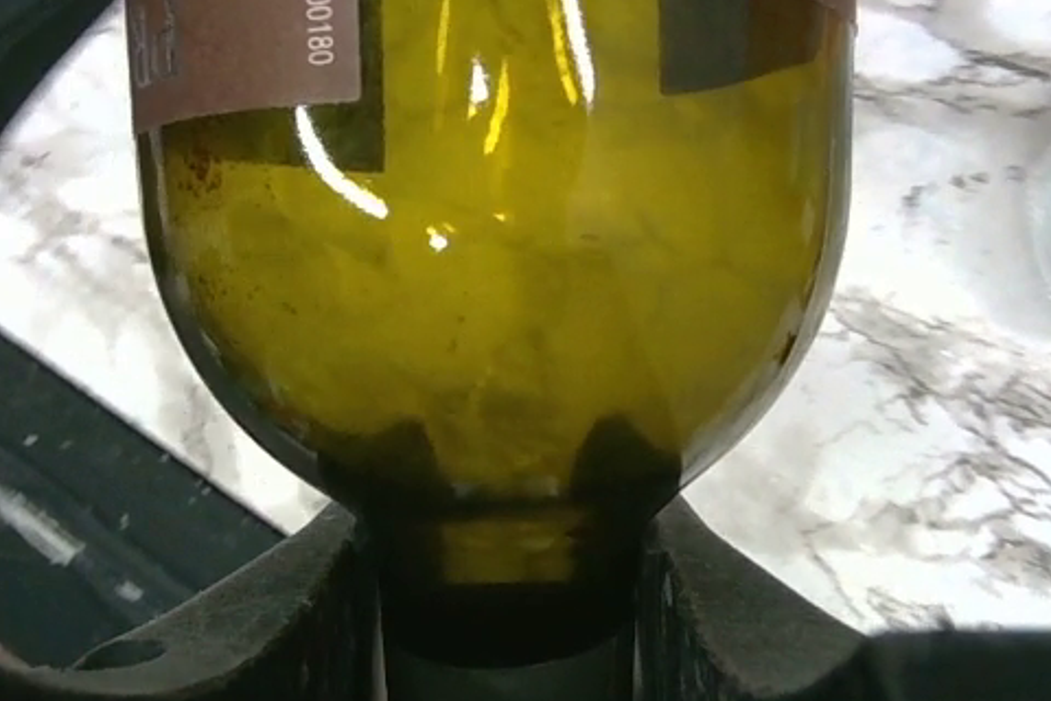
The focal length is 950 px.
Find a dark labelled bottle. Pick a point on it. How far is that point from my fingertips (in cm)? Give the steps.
Where the fingertips would meet: pixel (523, 471), depth ≈ 14.9 cm
Dark labelled bottle: pixel (491, 25), depth ≈ 7.1 cm
Forward = object depth − fingertip depth = 7.1 − 14.9 = -7.8 cm
Right of the fingertips ≈ 0.0 cm
Down from the fingertips ≈ -4.3 cm
Distance = √(forward² + right² + down²) = √((-7.8)² + 0.0² + (-4.3)²) = 8.9 cm
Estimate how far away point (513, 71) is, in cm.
7.1
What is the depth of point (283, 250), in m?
0.076
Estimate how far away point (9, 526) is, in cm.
43.8
